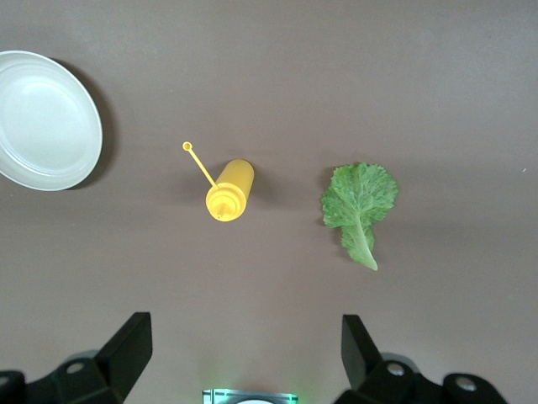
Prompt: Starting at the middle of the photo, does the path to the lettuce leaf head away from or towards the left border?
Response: away from

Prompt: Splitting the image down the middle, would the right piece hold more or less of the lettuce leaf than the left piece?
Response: more

